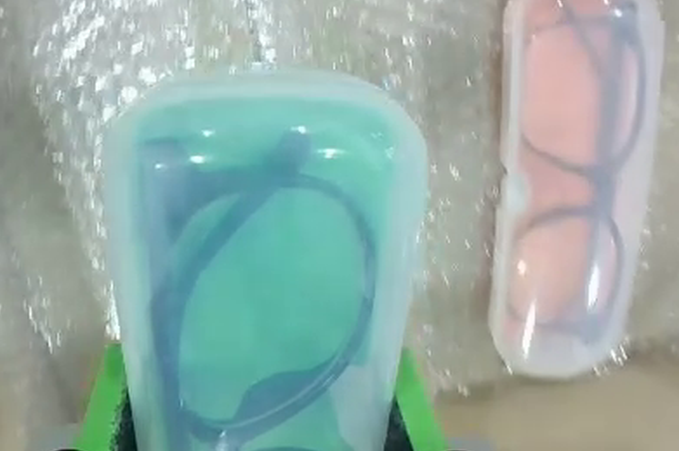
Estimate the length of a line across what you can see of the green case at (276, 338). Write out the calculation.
Actual size ≈ 5.8 cm
Opposite edges: (122, 344), (403, 334)
Size in pixels = √((403 − 122)² + (344 − 334)²) = 281 px
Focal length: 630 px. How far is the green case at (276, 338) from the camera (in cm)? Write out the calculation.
Distance = focal length × actual size / size in pixels = 630 × 5.8 / 281 = 13.0 cm
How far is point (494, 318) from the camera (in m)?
0.257
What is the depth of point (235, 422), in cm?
12.9
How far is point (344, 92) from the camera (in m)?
0.117
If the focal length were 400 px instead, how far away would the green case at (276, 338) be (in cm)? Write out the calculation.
Distance = focal length × actual size / size in pixels = 400 × 5.8 / 281 = 8.3 cm
